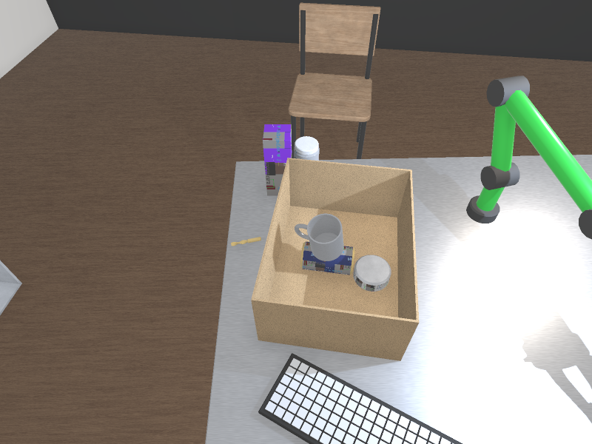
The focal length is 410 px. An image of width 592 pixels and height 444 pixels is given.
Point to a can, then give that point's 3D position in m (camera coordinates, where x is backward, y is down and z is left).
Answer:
(371, 273), at (-0.934, 0.118, -0.174)

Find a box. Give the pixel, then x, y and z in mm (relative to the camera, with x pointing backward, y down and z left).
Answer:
[276, 154], at (-1036, -172, 50)

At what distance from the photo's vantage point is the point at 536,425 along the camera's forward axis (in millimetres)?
757

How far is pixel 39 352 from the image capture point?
5.837ft

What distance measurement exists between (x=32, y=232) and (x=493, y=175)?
2.29 meters

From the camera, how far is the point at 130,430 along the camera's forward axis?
1.57 meters

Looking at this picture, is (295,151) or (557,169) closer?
(557,169)

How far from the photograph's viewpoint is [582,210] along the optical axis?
2.624ft

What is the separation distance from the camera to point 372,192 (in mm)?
1037

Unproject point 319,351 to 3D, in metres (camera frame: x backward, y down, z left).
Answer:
(-0.852, 0.272, -0.049)

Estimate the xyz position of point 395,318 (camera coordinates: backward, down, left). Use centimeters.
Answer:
(-71.5, 17.0, -17.5)

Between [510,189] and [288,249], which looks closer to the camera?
[288,249]

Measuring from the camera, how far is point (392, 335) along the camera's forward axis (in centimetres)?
76.0

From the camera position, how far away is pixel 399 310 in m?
0.90

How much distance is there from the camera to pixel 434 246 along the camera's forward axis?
3.384ft

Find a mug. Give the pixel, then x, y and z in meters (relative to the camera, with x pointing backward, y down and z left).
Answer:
(323, 233), at (-0.954, 0.027, -0.065)

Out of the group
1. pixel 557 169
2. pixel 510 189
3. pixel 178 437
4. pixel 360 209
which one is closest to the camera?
pixel 557 169

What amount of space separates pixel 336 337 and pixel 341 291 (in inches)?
6.29

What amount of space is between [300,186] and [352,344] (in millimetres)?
429

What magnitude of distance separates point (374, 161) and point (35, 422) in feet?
5.33
